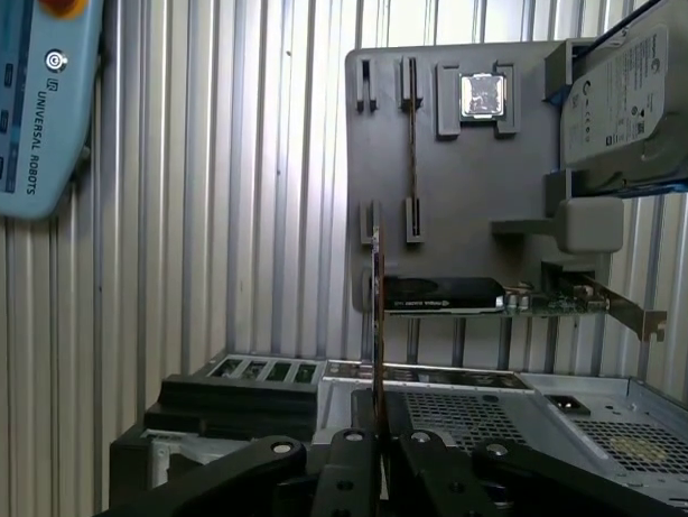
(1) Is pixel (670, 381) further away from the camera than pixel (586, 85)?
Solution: Yep
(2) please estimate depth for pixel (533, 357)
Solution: 0.374 metres
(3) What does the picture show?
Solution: A black robot gripper holds a thin circuit board upright in front of a grey holder with computer parts, with a metal computer case below and a blue Universal Robots controller at the upper left.
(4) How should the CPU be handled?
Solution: Hold it by its edges and avoid touching the contacts on its underside.
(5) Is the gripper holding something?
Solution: Yes, it's holding a thin board upright.
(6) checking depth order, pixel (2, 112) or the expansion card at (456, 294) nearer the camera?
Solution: The expansion card at (456, 294)
